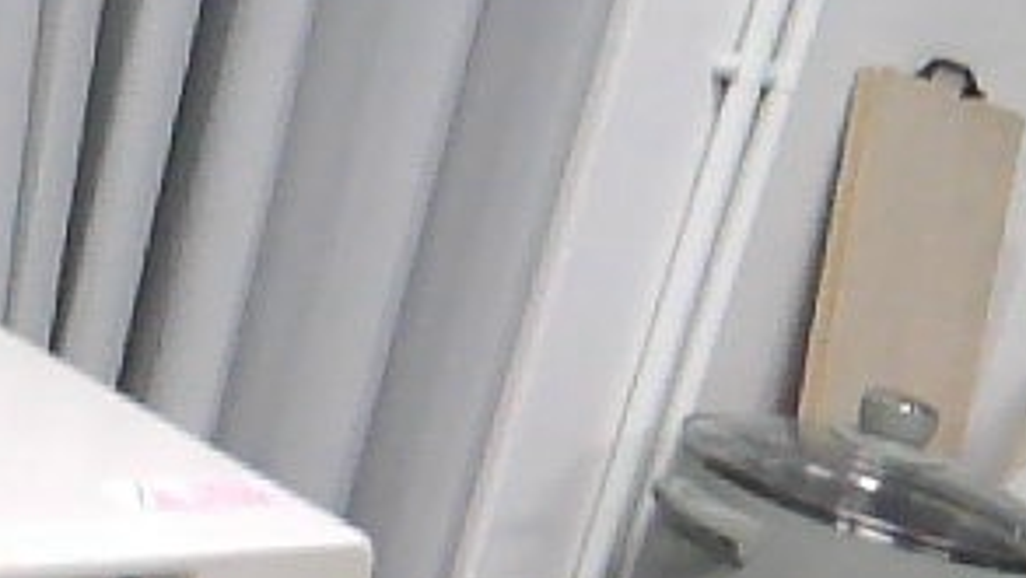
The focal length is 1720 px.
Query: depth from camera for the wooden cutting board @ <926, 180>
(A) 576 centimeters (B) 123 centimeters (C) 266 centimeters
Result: B
